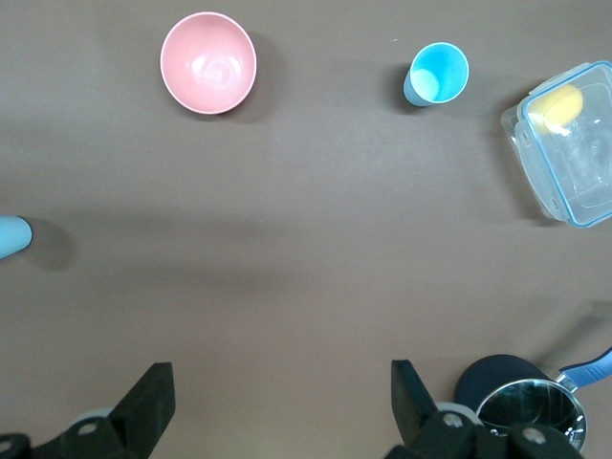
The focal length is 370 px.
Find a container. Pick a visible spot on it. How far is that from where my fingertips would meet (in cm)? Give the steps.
Where the fingertips would meet: at (284, 365), depth ≈ 16.4 cm
Container: at (567, 144), depth ≈ 50.9 cm
Forward = object depth - fingertip depth = 50.9 - 16.4 = 34.5 cm
Right of the fingertips ≈ 37.0 cm
Down from the fingertips ≈ -17.9 cm
Total distance = √(forward² + right² + down²) = √(34.5² + 37.0² + (-17.9)²) = 53.7 cm
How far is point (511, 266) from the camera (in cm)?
60.0
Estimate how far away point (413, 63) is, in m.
0.485
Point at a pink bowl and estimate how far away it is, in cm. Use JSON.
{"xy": [209, 61], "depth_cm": 54.9}
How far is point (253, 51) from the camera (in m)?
0.515
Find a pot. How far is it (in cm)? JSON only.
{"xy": [530, 416], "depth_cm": 58.3}
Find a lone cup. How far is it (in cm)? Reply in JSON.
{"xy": [437, 74], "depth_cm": 54.1}
